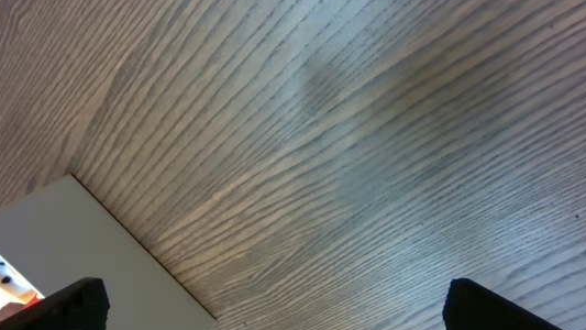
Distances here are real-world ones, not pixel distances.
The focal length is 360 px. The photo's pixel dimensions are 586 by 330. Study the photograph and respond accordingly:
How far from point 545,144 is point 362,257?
137mm

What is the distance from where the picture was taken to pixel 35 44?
267mm

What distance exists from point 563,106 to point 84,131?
334 mm

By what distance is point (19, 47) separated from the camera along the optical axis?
10.67 inches

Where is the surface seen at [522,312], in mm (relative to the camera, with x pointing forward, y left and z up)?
(73, -46, -29)

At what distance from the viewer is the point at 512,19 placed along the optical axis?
0.20 meters

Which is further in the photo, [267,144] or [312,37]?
[267,144]

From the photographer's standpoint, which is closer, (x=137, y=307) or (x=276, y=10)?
(x=276, y=10)

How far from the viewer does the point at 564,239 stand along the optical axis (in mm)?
235

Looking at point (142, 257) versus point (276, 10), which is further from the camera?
point (142, 257)

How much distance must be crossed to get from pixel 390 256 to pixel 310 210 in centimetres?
6.8

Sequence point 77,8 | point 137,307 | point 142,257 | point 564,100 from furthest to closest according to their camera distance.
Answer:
point 142,257 → point 137,307 → point 77,8 → point 564,100

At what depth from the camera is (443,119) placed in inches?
8.85

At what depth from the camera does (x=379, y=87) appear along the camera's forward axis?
0.741 feet

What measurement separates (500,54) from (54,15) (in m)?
0.30

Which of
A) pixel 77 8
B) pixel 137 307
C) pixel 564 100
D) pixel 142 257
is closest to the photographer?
pixel 564 100

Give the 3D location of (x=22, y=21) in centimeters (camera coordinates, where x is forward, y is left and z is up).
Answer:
(26.2, 21.0, 11.1)

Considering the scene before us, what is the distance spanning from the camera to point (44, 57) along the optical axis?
0.27 metres

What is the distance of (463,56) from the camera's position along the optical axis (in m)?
0.21

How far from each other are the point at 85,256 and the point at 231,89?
0.17m

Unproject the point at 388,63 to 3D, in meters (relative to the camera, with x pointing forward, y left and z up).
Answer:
(0.220, -0.057, 0.061)

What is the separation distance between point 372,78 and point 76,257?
25.1 centimetres

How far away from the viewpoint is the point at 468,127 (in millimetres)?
223
